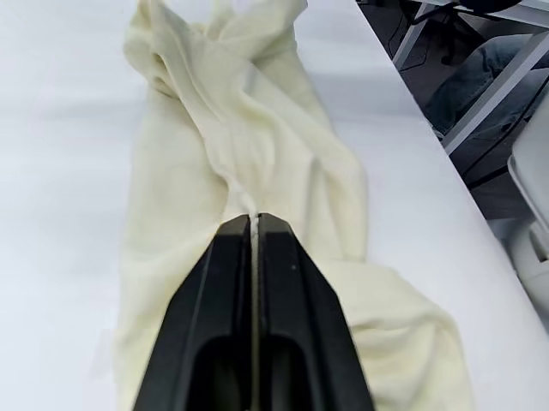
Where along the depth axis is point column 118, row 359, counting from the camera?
Roughly 3.8 inches from the viewpoint.
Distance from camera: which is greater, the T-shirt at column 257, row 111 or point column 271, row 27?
Point column 271, row 27 is farther.
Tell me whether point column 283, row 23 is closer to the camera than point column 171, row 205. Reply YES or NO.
NO
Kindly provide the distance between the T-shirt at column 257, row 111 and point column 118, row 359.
~5.6 inches
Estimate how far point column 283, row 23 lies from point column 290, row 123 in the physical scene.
About 4.1 inches, straight-line.
